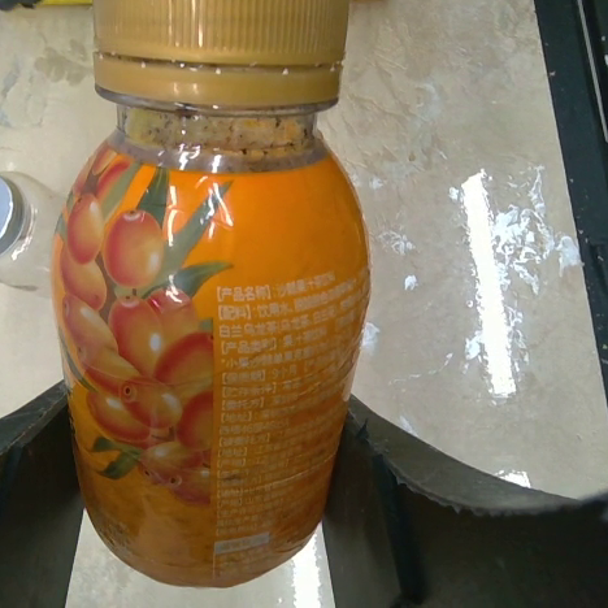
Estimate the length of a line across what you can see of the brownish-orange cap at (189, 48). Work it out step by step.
Actual span ≈ 3.7 cm
Edges: (95, 48), (344, 48)
Span in pixels = 344 - 95 = 249 px
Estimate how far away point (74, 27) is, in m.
0.465
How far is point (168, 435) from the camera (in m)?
0.084
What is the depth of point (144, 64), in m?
0.068
